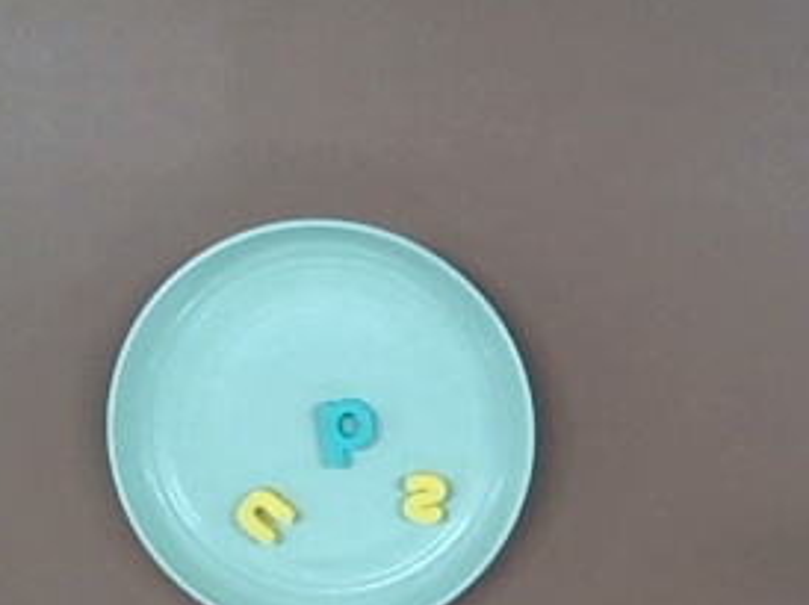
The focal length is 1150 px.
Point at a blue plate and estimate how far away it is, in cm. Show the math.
Position in the image: (314, 364)
Edges: (107, 429), (532, 429)
Size in the image = 532 − 107 = 425 px
Physical size ≈ 19.8 cm
Distance = focal length × physical size / size in the image = 1150 × 19.8 / 425 = 53.6 cm
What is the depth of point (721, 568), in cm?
56.5
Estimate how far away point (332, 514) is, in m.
0.558
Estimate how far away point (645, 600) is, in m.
0.568
